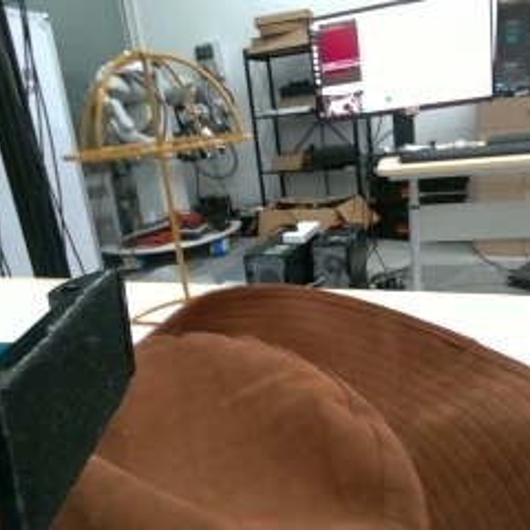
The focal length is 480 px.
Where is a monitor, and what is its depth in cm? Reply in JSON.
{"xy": [403, 51], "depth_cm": 164.6}
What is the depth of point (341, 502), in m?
0.16
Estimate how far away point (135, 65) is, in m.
2.98
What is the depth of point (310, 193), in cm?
337.8
